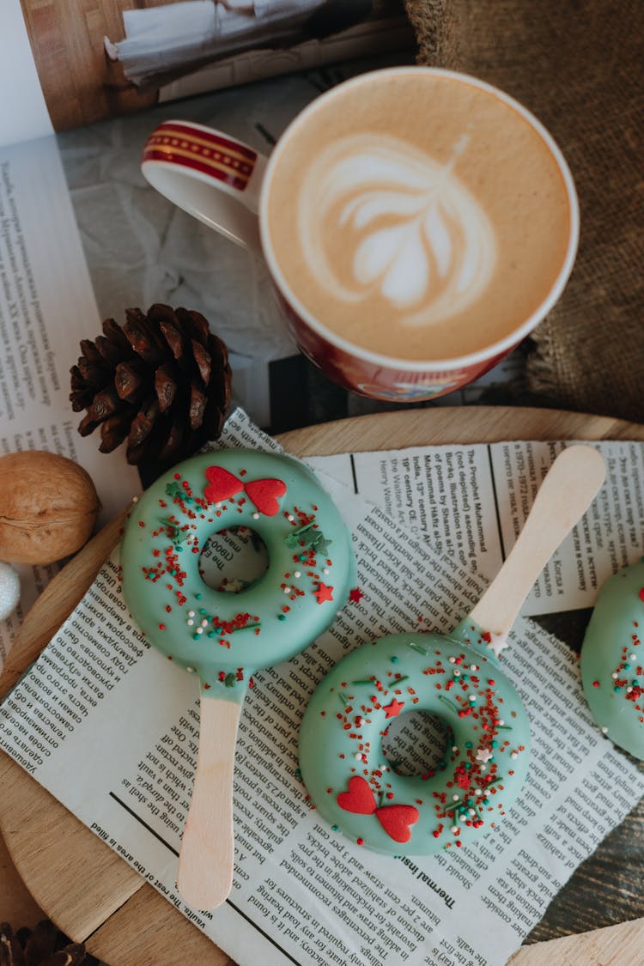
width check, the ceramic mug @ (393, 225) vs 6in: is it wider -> No.
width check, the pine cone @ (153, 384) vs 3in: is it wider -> No.
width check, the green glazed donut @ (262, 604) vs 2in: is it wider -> Yes.
